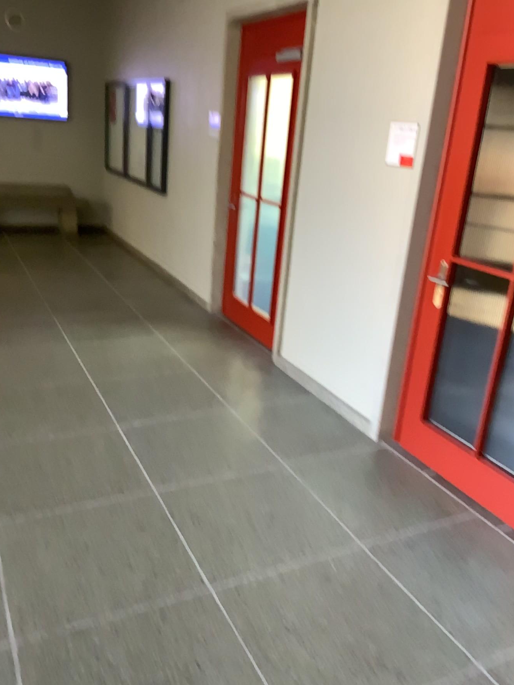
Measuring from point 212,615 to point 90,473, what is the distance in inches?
42.7

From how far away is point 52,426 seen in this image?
3.47 m

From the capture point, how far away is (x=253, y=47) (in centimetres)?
457

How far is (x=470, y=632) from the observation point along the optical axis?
223cm

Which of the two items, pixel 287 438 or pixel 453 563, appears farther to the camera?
pixel 287 438

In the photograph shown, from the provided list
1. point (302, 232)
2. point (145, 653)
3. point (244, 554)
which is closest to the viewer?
point (145, 653)

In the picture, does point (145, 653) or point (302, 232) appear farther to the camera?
point (302, 232)

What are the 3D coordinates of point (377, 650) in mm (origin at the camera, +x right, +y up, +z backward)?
(408, -1041, -2128)

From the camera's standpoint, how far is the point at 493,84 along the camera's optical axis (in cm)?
289

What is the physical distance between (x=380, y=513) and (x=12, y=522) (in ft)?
5.32

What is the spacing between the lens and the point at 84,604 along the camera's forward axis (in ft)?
7.32

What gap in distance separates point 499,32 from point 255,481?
234cm

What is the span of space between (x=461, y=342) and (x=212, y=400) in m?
1.59

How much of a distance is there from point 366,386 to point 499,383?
76 cm

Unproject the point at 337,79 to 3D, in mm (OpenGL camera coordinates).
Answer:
(478, 1572, -3666)

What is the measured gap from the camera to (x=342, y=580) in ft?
8.05

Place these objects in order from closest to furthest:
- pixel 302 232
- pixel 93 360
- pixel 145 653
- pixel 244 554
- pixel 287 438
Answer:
pixel 145 653 < pixel 244 554 < pixel 287 438 < pixel 302 232 < pixel 93 360

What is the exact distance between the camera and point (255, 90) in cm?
463

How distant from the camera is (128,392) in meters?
3.96

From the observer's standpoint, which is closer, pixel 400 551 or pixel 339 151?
pixel 400 551

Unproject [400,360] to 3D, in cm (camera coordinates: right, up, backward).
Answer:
(77, -10, -334)

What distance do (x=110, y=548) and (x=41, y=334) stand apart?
8.90 ft

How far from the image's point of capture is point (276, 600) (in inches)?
91.7
